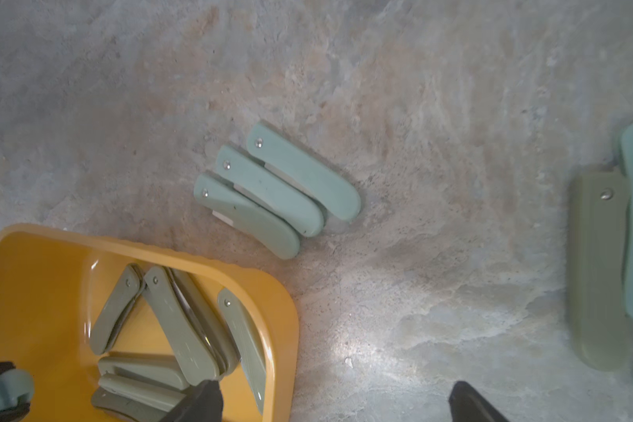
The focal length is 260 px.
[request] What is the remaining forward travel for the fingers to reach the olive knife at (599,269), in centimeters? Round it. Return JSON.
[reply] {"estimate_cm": 6}
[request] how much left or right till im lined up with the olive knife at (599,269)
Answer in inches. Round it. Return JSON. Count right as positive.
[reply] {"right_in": 6}
